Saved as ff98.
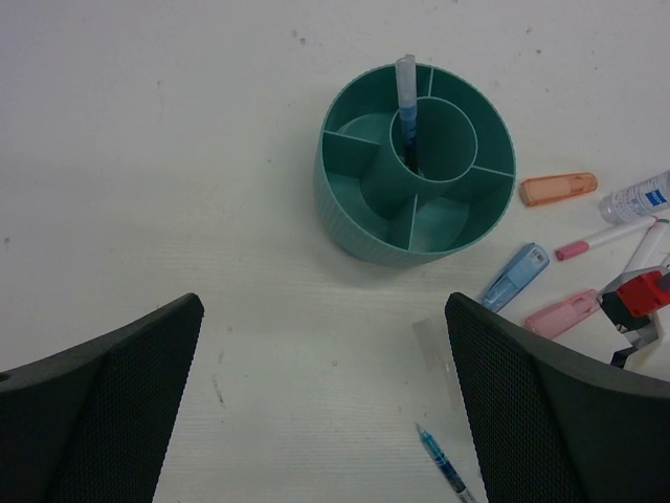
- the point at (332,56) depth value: 406 millimeters
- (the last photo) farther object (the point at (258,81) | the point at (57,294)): the point at (258,81)
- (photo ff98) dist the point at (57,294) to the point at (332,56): 329 millimeters
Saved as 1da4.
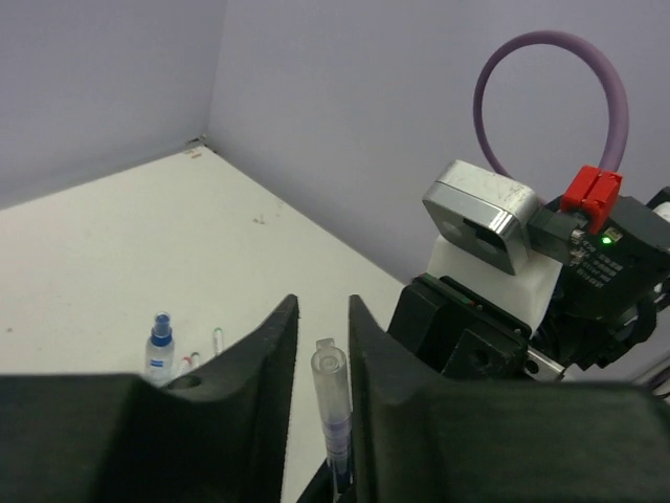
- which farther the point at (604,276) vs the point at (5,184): the point at (5,184)
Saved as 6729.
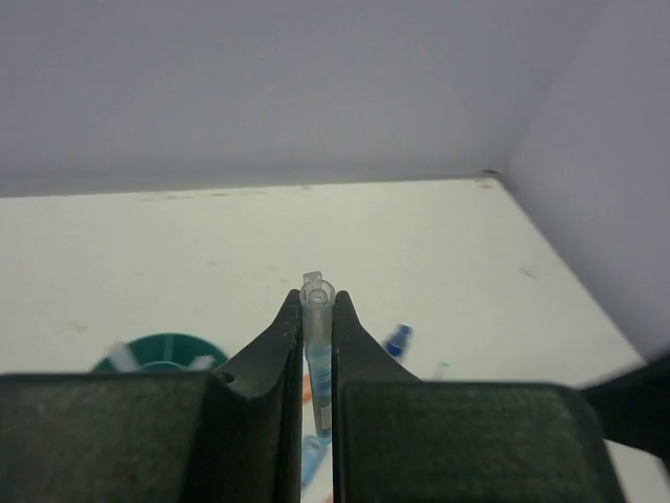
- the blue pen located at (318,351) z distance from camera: 132 millimeters
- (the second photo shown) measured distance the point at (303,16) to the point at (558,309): 729 millimeters
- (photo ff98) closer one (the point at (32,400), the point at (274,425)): the point at (32,400)
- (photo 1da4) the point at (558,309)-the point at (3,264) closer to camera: the point at (558,309)
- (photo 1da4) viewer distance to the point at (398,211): 823 millimeters
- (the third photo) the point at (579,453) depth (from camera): 31 millimeters
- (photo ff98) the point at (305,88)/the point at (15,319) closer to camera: the point at (15,319)
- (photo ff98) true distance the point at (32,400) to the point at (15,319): 324 millimeters
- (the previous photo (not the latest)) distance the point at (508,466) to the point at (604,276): 214 millimeters
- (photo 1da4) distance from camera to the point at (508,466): 31 millimeters
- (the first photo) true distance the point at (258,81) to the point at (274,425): 312 millimeters
